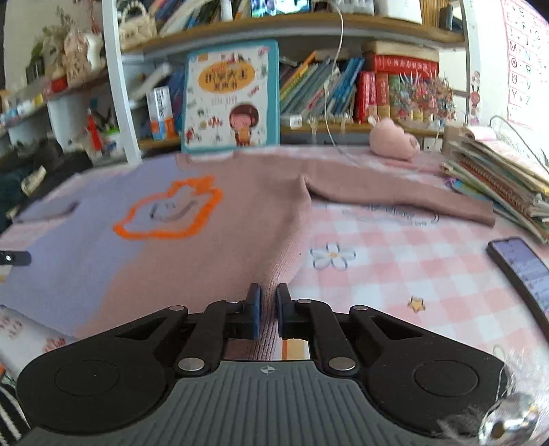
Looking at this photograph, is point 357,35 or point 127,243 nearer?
point 127,243

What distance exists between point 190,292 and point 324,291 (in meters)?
0.11

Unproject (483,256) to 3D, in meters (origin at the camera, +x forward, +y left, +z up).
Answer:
(0.206, -0.240, -0.030)

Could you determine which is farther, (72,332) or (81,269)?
(81,269)

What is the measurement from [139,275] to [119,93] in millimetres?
582

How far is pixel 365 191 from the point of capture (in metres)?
0.33

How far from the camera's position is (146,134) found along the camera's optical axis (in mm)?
681

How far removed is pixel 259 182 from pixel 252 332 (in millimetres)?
311

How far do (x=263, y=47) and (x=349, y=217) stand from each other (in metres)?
0.48

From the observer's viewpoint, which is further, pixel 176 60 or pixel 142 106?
pixel 176 60

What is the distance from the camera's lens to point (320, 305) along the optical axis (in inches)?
3.64

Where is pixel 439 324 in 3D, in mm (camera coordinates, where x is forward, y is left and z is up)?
(155, -135, -74)

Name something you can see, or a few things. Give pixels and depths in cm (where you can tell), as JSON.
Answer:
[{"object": "pink sleeve", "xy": [394, 195], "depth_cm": 31.8}, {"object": "phone", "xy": [522, 271]}, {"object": "pink plush toy", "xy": [394, 141], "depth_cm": 44.4}]

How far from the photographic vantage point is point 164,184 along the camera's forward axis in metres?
0.42

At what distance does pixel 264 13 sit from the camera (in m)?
0.45

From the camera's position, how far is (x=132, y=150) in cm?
63.2

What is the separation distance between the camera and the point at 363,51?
0.57 metres

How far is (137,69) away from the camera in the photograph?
0.62 m
